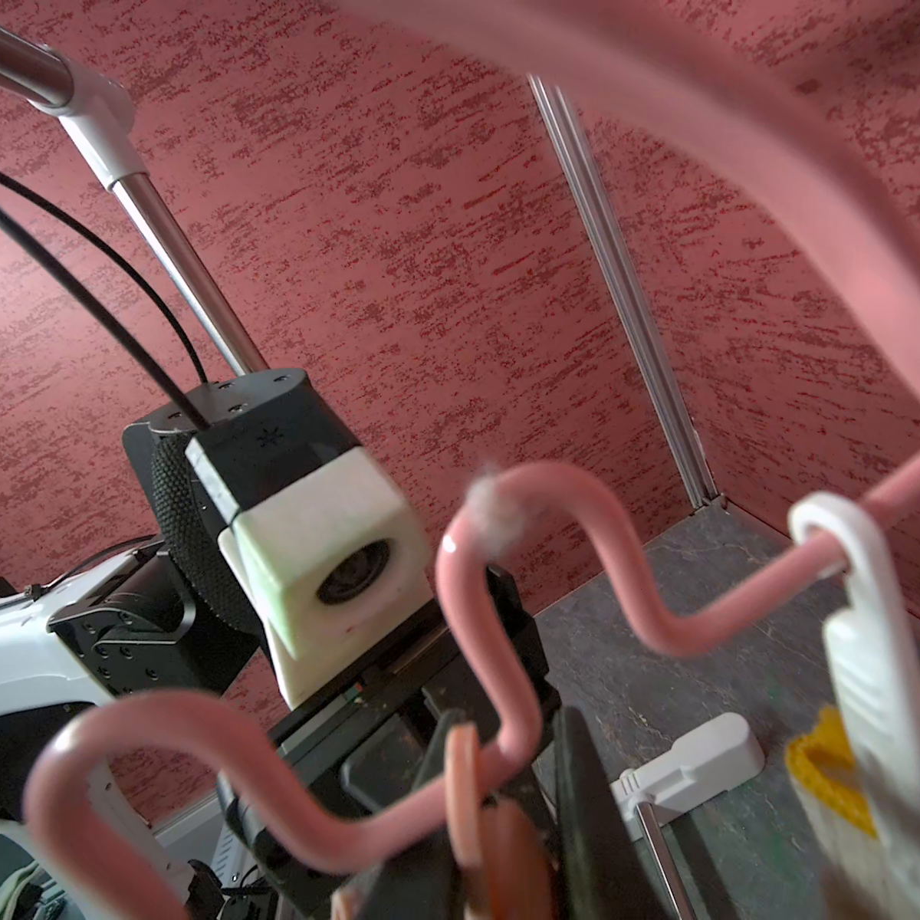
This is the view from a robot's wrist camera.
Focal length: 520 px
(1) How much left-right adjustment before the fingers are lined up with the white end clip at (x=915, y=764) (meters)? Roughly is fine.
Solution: 0.06 meters to the right
